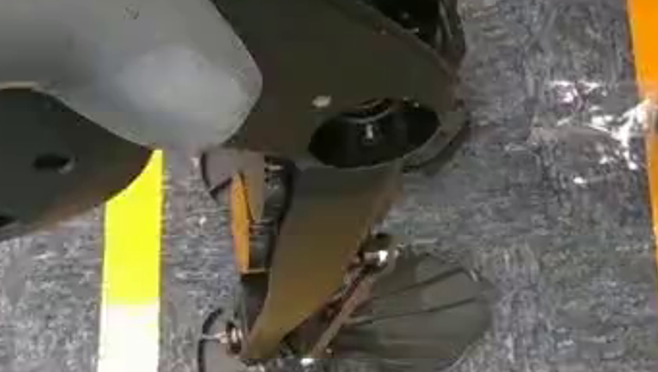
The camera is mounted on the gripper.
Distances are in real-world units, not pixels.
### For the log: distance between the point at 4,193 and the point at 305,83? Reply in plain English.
About 10.9 centimetres.

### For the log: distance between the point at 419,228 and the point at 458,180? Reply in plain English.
About 5.2 centimetres.

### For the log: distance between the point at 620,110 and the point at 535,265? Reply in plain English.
About 14.5 centimetres.

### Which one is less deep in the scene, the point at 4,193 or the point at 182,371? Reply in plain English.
The point at 4,193 sits closer.

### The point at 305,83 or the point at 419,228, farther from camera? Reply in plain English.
I'd go with the point at 419,228.

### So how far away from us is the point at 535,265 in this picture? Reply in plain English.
I'd say 67.9 centimetres.

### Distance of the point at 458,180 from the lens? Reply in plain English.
The camera is 72.7 centimetres from the point at 458,180.

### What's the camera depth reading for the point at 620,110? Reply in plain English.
Approximately 71.0 centimetres.

